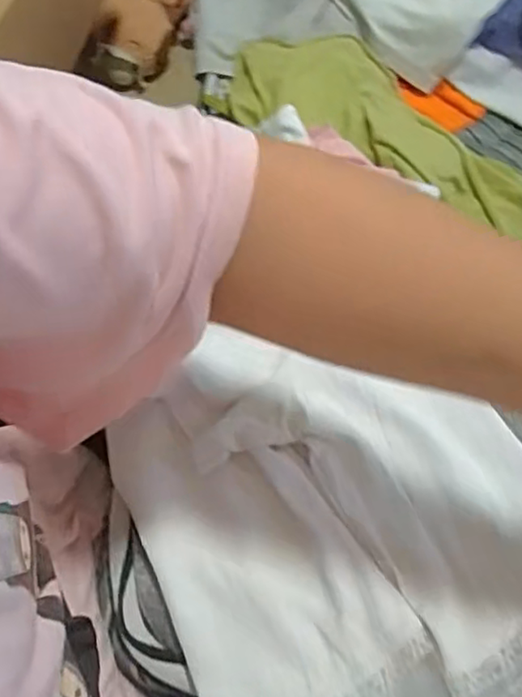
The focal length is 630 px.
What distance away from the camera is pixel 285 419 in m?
0.437

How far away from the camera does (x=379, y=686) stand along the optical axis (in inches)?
14.84

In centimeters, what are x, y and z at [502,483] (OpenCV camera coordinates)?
(16.0, 8.6, 42.4)

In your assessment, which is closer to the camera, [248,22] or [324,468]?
[324,468]

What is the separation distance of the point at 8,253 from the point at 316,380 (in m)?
0.279

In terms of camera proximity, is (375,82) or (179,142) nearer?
(179,142)

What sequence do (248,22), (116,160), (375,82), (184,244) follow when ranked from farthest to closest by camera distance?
(248,22) > (375,82) > (184,244) > (116,160)

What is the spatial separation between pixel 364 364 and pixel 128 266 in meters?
0.123

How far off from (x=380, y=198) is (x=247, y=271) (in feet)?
0.221

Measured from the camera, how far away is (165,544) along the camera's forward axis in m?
0.415

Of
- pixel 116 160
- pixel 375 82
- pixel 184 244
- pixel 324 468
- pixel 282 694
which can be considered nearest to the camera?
pixel 116 160

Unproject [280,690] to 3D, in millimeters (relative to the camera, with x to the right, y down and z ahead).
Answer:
(11, 186, 378)

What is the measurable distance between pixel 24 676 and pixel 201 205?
18.8cm

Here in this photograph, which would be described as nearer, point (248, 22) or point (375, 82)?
point (375, 82)

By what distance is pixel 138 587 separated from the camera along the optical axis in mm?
413

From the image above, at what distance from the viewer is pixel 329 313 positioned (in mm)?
276

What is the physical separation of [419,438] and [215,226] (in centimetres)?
25.1

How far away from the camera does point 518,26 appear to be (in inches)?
22.82

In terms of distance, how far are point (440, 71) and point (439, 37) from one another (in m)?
0.032

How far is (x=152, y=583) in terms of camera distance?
16.19 inches

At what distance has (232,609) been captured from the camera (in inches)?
15.74

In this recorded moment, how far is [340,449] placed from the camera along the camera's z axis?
43.4 centimetres

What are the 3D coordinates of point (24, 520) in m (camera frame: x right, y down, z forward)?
(-0.095, 0.068, 0.269)
